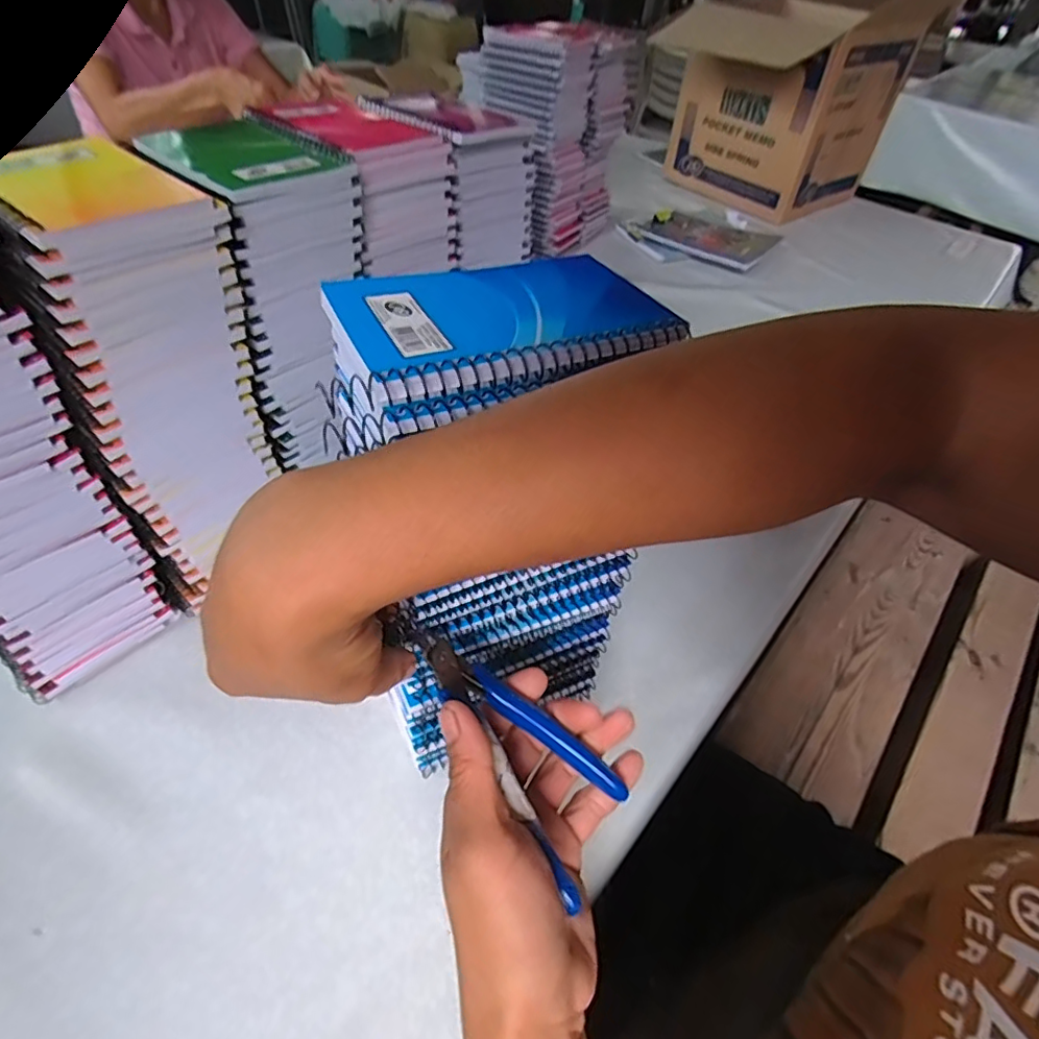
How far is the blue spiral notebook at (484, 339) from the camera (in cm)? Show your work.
Opposite edges: (339, 371), (687, 322)
True size ≈ 14.3 cm
Size in pixels = √((687 − 339)² + (371 − 322)²) = 351 px
Focal length ≈ 590 px
Depth = focal length × true size ÷ size in pixels = 590 × 14.3 ÷ 351 = 24.0 cm
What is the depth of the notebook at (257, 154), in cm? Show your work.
Opposite edges: (133, 143), (355, 179)
True size ≈ 14.4 cm
Size in pixels = √((355 − 133)² + (179 − 143)²) = 225 px
Depth = focal length × true size ÷ size in pixels = 590 × 14.4 ÷ 225 = 37.8 cm
